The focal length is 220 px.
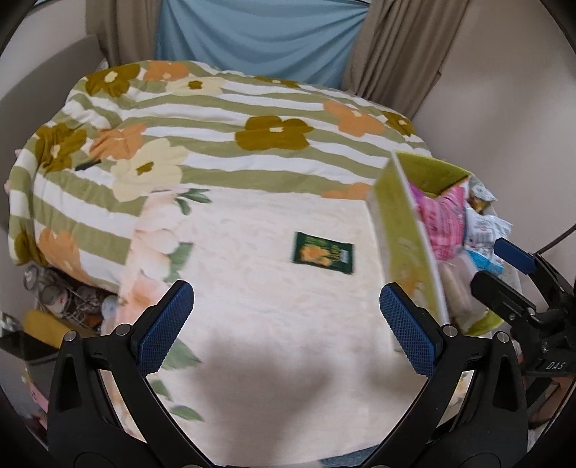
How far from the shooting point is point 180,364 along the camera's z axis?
22.0cm

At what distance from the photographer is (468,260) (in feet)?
0.75

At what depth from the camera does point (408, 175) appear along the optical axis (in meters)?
0.38

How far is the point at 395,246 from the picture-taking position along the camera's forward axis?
0.32 meters

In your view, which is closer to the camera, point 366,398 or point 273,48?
point 366,398

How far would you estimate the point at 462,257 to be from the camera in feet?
0.77

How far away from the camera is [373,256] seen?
1.205ft

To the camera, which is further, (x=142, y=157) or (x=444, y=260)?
(x=142, y=157)

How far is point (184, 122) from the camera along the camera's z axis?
73.2 centimetres

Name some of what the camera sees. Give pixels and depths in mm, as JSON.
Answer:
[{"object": "green-and-white striped quilt", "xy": [216, 115], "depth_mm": 776}, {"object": "cream blanket", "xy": [252, 288], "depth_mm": 300}]

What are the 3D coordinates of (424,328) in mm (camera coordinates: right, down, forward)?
(53, 42, 66)

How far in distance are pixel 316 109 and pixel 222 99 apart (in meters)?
0.41

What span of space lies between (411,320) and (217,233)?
12.11 inches

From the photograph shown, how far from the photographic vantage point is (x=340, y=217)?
0.40 m

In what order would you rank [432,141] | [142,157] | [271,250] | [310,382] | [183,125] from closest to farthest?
1. [310,382]
2. [271,250]
3. [142,157]
4. [183,125]
5. [432,141]

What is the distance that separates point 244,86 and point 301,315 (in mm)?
1014

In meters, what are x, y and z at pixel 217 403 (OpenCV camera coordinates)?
(-0.089, 0.233, 0.202)

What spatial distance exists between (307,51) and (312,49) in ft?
0.12
